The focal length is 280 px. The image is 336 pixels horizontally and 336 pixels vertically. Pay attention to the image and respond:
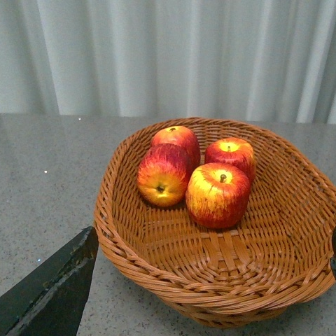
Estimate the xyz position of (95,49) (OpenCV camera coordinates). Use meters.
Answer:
(-0.165, -0.272, 0.652)

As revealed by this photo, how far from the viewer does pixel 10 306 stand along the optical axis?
65 mm

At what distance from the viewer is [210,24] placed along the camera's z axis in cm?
58.0

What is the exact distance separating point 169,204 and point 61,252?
0.825 feet

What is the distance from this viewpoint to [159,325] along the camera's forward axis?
0.223 metres

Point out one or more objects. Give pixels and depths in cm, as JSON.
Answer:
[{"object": "apple basket", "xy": [171, 279], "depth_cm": 18.1}]

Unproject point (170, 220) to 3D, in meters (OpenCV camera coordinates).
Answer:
(0.003, 0.061, 0.321)

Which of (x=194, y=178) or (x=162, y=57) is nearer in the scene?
(x=194, y=178)

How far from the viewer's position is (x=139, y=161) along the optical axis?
38.5 centimetres

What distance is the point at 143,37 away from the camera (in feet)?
2.008

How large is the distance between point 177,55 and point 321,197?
0.471 meters

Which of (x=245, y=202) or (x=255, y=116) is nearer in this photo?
(x=245, y=202)

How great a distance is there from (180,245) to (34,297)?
22.7cm

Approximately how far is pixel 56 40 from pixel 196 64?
30.5cm

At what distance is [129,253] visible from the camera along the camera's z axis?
20.1 cm

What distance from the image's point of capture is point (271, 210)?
332mm

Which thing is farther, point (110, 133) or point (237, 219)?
point (110, 133)

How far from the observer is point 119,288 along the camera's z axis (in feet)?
0.835
